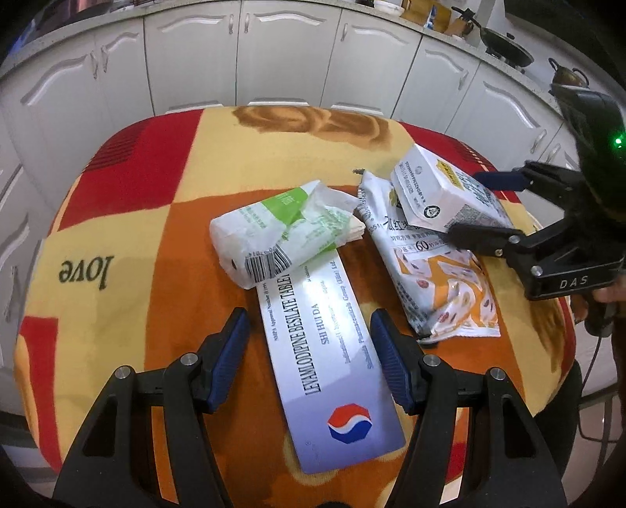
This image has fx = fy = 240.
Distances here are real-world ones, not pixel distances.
- distance the spot at pixel <466, 285> to the spot at pixel <391, 96>: 146 cm
- nearest pick (the spot at pixel <290, 97>, the spot at pixel <243, 312>): the spot at pixel <243, 312>
- nearest pick (the spot at pixel <391, 96>, the spot at pixel <466, 285>): the spot at pixel <466, 285>
